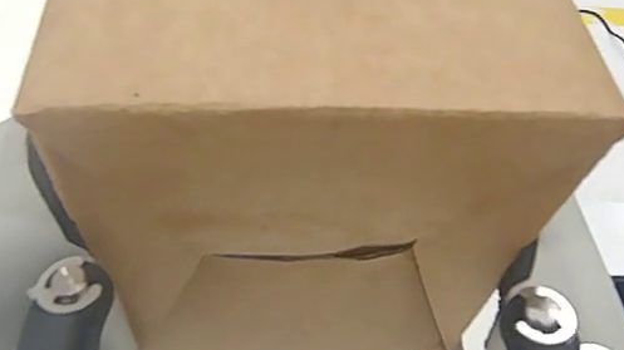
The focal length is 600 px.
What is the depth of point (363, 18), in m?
0.080
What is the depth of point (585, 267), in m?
0.100
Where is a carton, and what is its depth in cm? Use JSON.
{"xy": [314, 11], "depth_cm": 8.0}
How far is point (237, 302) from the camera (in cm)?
11.0
